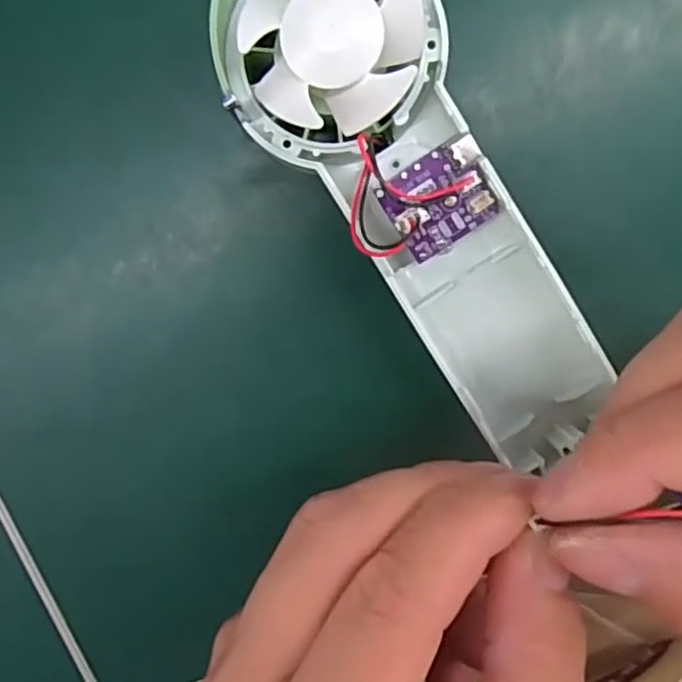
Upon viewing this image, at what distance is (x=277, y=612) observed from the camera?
0.14 m

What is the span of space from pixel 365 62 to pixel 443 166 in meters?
0.04

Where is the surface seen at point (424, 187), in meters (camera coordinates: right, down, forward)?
(0.023, -0.044, 0.189)

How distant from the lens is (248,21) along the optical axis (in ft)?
0.55

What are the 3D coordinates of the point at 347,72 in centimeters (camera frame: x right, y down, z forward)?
(0.1, -6.8, 16.7)

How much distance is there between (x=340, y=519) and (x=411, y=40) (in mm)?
121

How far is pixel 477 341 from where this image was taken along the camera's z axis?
205 millimetres

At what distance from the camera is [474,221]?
0.19 meters

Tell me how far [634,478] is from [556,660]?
0.150 ft

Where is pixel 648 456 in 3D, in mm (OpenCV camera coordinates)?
(54, 20, 122)

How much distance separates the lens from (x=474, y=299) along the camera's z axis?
0.20m

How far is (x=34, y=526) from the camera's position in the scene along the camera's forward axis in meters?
0.24

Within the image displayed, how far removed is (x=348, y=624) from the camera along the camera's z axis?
132mm

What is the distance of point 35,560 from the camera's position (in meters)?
0.23

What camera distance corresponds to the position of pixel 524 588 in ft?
0.47

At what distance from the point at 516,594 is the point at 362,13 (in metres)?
0.14

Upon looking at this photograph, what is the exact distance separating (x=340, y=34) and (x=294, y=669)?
14.6 centimetres
